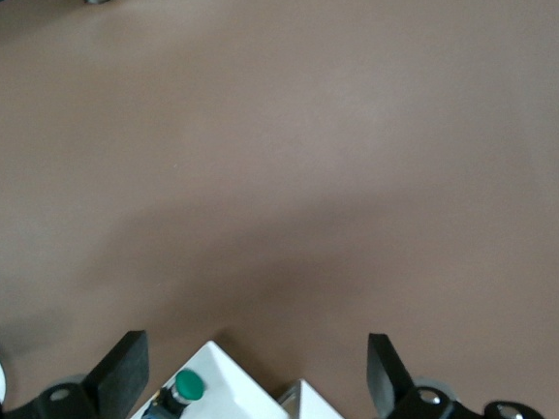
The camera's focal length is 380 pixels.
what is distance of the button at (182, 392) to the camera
Estimated at 0.417 metres.
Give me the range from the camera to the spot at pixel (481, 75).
It's 0.453 metres away.
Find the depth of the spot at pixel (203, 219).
Depth: 0.507 metres.
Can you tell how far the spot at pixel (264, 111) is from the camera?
About 0.482 metres from the camera.
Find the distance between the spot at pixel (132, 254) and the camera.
0.522 metres, roughly.
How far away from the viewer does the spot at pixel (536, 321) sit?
It's roughly 0.483 metres from the lens.
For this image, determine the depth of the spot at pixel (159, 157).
The spot at pixel (159, 157) sits about 0.502 metres away.
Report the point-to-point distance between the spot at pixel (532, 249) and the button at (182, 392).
My estimate is 0.462 metres.
